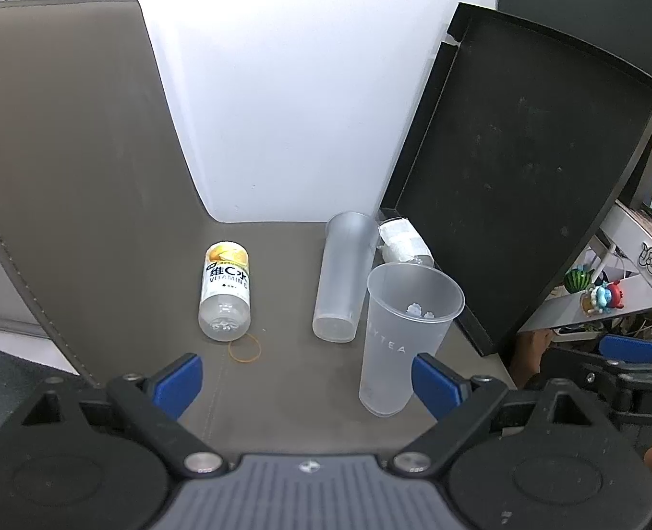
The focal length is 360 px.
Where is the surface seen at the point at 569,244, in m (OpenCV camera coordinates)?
(0.293, -0.026, 0.358)

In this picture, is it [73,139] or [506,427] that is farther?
[73,139]

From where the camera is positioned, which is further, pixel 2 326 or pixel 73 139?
pixel 2 326

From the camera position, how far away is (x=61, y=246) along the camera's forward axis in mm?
200

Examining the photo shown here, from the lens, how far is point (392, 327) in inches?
11.14

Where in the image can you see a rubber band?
(245, 350)

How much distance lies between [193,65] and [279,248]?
33.3 centimetres

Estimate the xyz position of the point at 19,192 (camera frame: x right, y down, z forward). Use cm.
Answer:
(-18.9, -4.7, 15.9)

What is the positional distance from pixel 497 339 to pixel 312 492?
45.5 cm

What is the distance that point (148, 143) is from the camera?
37.7cm

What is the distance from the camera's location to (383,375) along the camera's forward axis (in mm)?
319

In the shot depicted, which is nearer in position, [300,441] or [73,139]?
[73,139]

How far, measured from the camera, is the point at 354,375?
405 millimetres

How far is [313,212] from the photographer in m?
0.683

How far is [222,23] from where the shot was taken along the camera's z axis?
17.18 inches

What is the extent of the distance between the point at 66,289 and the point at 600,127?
1.759ft

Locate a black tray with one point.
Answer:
[527,183]

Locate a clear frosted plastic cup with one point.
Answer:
(400,337)

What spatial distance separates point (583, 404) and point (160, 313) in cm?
37.0

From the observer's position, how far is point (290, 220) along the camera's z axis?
2.236ft

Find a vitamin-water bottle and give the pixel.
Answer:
[226, 284]
